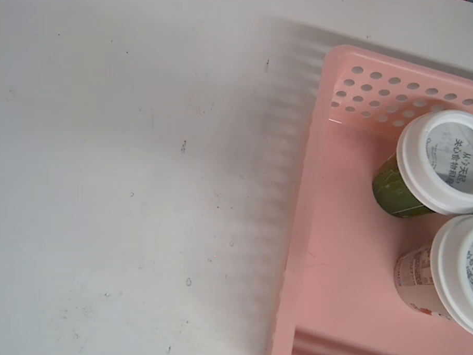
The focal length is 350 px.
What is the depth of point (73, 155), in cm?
30.8
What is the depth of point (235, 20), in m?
0.37
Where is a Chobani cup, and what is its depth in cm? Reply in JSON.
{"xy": [444, 173], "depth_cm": 24.4}
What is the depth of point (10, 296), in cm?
26.9
